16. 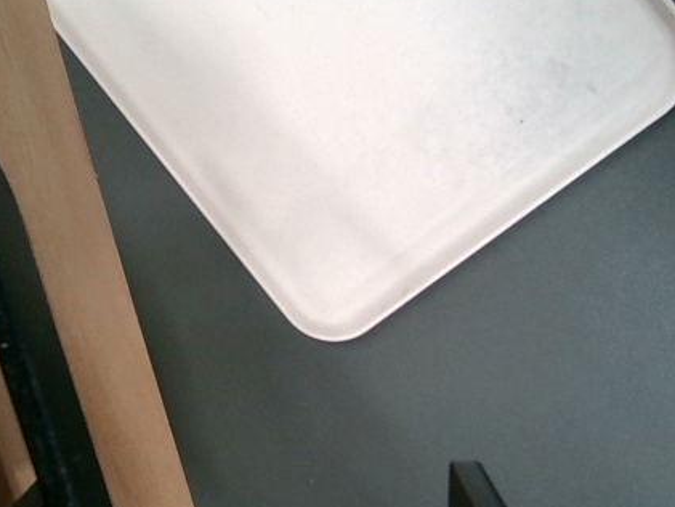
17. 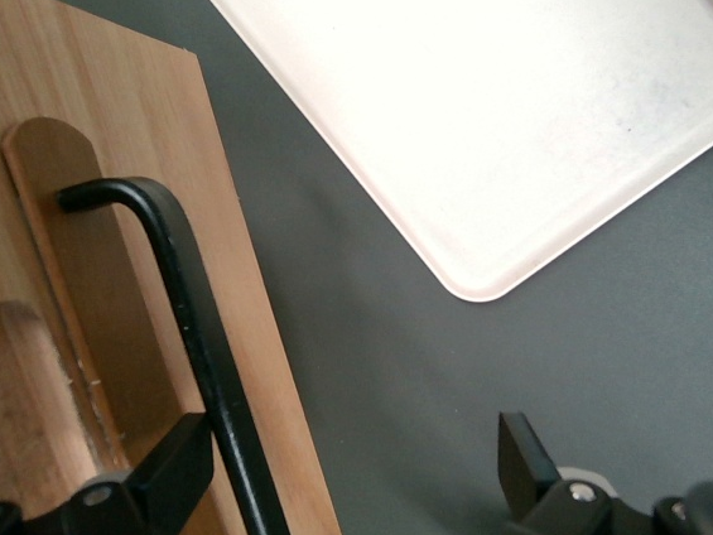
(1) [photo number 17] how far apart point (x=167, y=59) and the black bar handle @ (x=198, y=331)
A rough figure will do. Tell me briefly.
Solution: approx 156 mm
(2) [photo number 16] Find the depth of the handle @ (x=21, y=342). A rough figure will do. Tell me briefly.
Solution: Estimated at 113 mm.
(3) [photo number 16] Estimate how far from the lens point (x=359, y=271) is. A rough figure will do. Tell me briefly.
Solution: Estimated at 384 mm.
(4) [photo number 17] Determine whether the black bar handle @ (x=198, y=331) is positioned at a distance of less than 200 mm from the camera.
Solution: Yes
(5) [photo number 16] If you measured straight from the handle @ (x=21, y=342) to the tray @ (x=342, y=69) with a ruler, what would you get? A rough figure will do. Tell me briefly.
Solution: Straight line: 286 mm.
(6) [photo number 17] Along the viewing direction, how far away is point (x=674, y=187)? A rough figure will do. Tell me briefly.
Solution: About 342 mm.
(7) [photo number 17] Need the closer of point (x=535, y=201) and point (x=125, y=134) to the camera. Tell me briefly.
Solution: Closer: point (x=125, y=134)
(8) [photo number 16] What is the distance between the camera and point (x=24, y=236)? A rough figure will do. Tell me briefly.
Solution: 124 mm from the camera.
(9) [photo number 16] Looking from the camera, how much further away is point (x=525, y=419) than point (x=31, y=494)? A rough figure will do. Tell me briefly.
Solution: It's 271 mm farther away.
